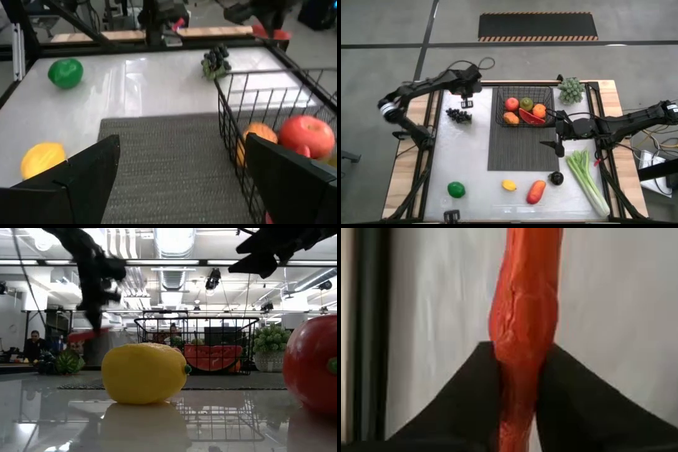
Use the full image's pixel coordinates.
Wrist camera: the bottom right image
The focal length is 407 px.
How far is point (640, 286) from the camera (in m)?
0.188
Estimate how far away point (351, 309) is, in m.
0.244
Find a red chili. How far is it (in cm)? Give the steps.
Location: (523, 305)
Edge pixels: (489, 333), (553, 344)
Size in the image = √((553 − 489)² + (344 − 333)²) = 65 px
True size ≈ 1.4 cm
Depth = focal length × true size / size in the image = 407 × 1.4 / 65 = 8.8 cm
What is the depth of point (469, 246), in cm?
21.6
